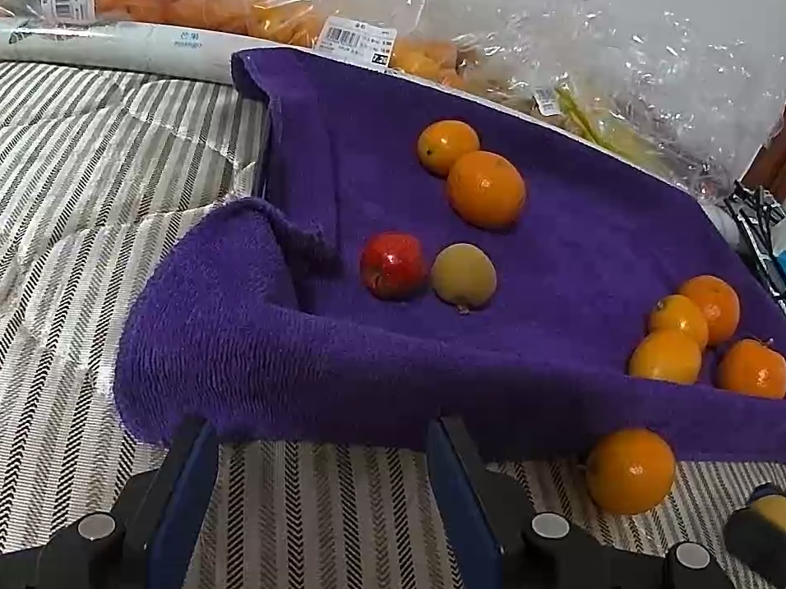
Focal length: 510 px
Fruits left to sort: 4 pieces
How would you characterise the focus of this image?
Reasonably sharp, with slight softness.
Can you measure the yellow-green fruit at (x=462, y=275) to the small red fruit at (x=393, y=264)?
They're about 3.0 cm apart.
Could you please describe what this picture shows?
The picture shows a purple towel on a striped quilted surface with several fruits on and around it, bagged items behind it, and dark gripper parts in the foreground.
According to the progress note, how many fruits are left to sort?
There are 4 pieces of fruit left to sort.
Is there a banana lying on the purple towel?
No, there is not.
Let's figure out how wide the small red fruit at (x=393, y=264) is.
2.5 cm wide.
